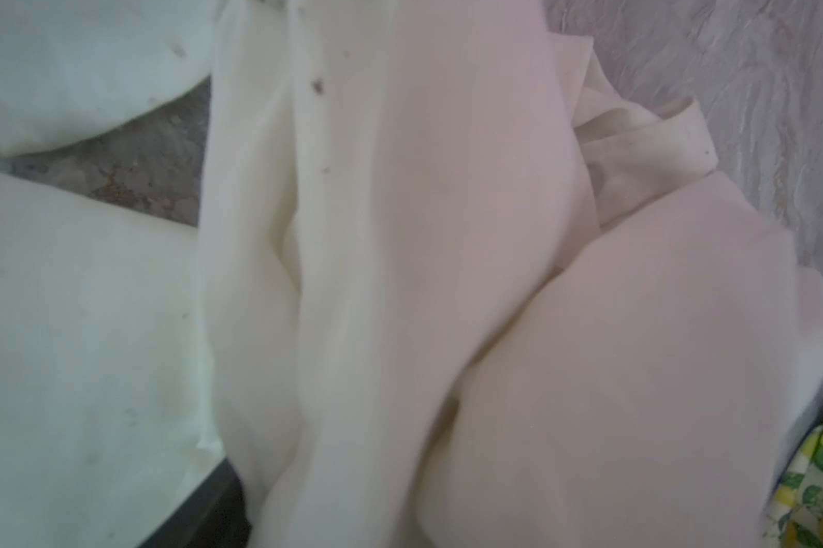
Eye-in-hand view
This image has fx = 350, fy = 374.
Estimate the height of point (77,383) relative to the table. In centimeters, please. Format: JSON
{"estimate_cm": 1.7}
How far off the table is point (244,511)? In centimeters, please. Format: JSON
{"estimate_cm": 5.8}
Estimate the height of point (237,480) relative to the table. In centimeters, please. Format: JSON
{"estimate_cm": 5.6}
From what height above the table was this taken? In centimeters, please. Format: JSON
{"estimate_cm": 12.9}
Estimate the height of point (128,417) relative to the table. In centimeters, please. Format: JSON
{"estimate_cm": 1.8}
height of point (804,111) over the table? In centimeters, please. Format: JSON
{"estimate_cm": 0.0}
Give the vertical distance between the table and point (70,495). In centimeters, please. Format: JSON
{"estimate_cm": 2.0}
